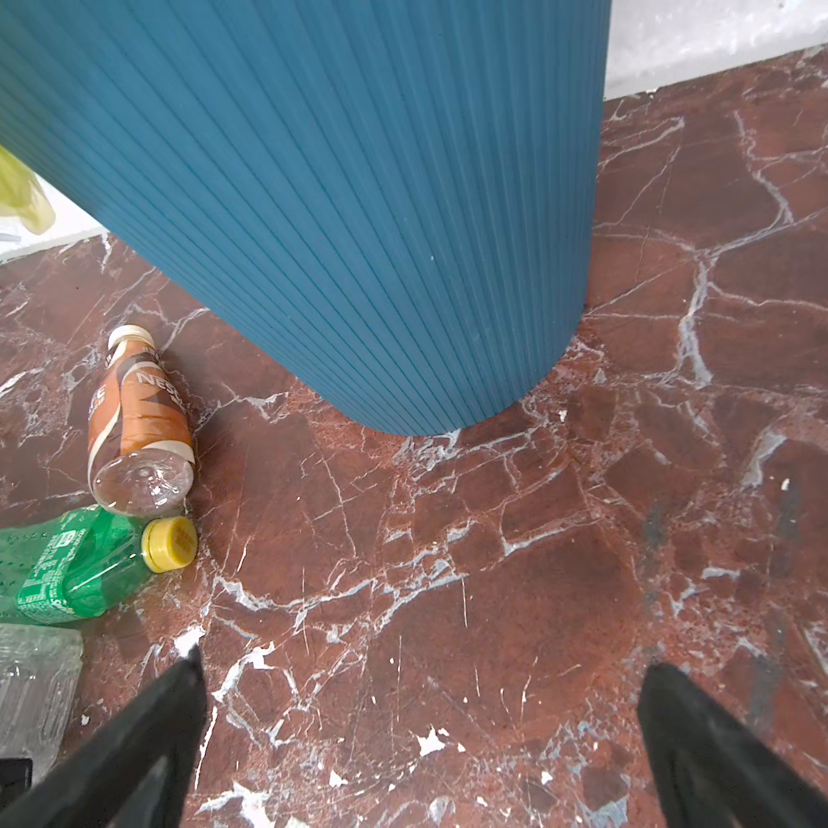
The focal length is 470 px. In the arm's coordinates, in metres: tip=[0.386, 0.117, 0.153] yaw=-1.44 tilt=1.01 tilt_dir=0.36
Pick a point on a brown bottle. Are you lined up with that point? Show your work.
Brown bottle: at (141, 415)
Spot straight below the gripper: (519, 686)
Offset right in the picture ≈ -0.210 m
Offset up in the picture ≈ 0.143 m
Picture right, in the arm's axes = (cos(yaw), sin(yaw)) = (cos(-1.44), sin(-1.44)) = (0.130, -0.991)
Picture up, in the arm's axes = (-sin(yaw), cos(yaw)) = (0.991, 0.130)
Move = offset right × picture right + offset up × picture up = -0.210 × (0.130, -0.991) + 0.143 × (0.991, 0.130) = (0.114, 0.227) m
Target = tip + move = (0.386, 0.117) + (0.114, 0.227) = (0.500, 0.344) m
Distance to move = √(0.114² + 0.227²) = 0.254 m
Lined up (within 0.02 m)? 0.254 ≥ 0.02, so no
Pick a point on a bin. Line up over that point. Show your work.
Bin: at (345, 215)
Spot straight below the gripper: (519, 686)
Offset right in the picture ≈ -0.012 m
Offset up in the picture ≈ 0.110 m
Picture right, in the arm's axes = (cos(yaw), sin(yaw)) = (cos(-1.44), sin(-1.44)) = (0.130, -0.991)
Picture up, in the arm's axes = (-sin(yaw), cos(yaw)) = (0.991, 0.130)
Move = offset right × picture right + offset up × picture up = -0.012 × (0.130, -0.991) + 0.110 × (0.991, 0.130) = (0.107, 0.026) m
Target = tip + move = (0.386, 0.117) + (0.107, 0.026) = (0.493, 0.143) m
Distance to move = √(0.107² + 0.026²) = 0.110 m
Lined up to begin with (within 0.02 m)? 0.110 ≥ 0.02, so no
